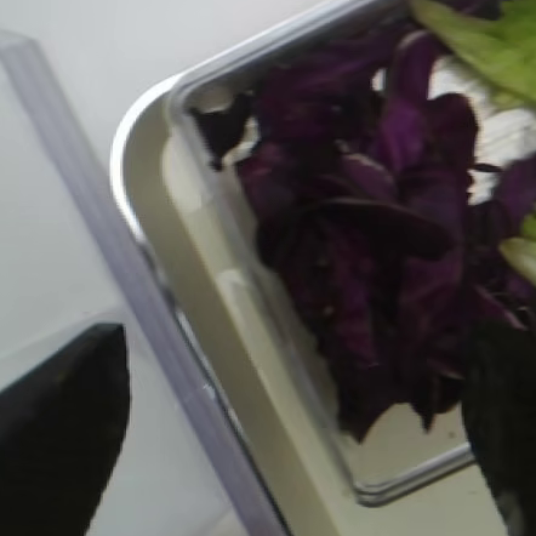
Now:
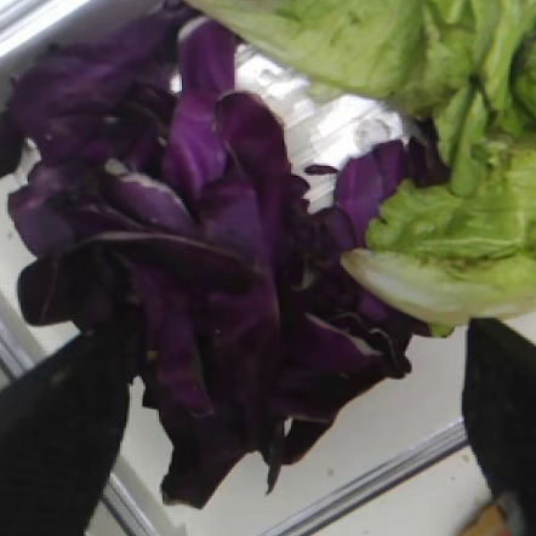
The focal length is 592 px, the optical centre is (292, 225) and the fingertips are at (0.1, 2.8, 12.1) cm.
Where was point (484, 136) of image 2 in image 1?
out of view
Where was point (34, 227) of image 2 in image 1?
[262, 191]
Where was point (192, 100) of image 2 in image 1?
[399, 98]
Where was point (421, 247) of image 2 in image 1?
out of view
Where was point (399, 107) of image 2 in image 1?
out of view
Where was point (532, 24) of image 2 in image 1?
out of view
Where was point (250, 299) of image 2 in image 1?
[440, 265]
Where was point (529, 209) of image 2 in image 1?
out of view
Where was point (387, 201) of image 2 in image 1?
out of view
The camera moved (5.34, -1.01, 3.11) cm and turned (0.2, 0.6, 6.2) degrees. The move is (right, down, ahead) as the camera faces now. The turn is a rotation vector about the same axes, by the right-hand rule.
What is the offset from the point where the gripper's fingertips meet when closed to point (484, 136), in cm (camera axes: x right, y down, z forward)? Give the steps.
Match in image 1: out of view, so can't triangulate
Depth by eye ≈ 15.9 cm
Right of the camera = (x - centre x) × depth / focal length = (484 - 292) × 15.9 / 592 = 5.2 cm
Down from the camera = (y - centre y) × depth / focal length = (136 - 225) × 15.9 / 592 = -2.4 cm
Offset = (right, down, depth) - fingertips = (5.2, -2.4, 15.9) - (0.1, 2.8, 12.1) = (5.1, -5.2, 3.8) cm
Between the fingers? no
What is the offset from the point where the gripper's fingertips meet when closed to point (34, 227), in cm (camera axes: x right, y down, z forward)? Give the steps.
Match in image 1: (262, 191)
Lens distortion: small
Without the rotation = (262, 191) rotated by (-0.2, -0.6, -6.2) degrees = (252, 197)
Parallax in x = 252 - 34 = 218 px
Pixels from centre = 252 - 292 = -40 px
Depth = (focal length × move right - pixels from centre × move ahead) / parallax = (592 × 5.34 - (-40) × 3.11) / 218 = (3161.28 - (-124.4)) / 218 = 3285.68 / 218 = 15.1 cm
Right of the camera = (x - centre x) × depth / focal length = (34 - 292) × 15.1 / 592 = -6.6 cm
Down from the camera = (y - centre y) × depth / focal length = (227 - 225) × 15.1 / 592 = 0.1 cm
Offset = (right, down, depth) - fingertips = (-6.6, 0.1, 15.1) - (0.1, 2.8, 12.1) = (-6.7, -2.7, 3.0) cm
Between the fingers? no
